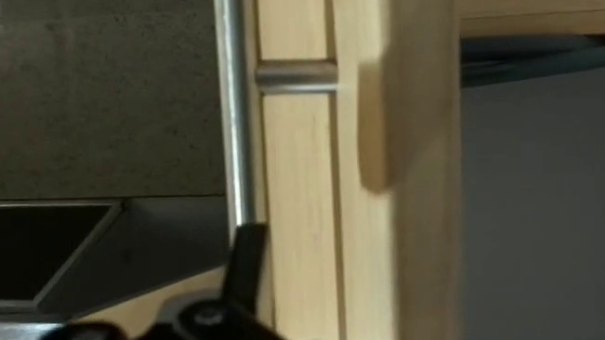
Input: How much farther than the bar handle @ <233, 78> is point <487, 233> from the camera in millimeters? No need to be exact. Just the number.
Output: 419
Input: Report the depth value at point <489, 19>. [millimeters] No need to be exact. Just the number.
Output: 485
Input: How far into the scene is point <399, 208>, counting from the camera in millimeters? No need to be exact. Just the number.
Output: 149
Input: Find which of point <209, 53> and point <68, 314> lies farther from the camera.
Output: point <209, 53>
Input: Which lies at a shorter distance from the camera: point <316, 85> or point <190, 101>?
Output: point <316, 85>
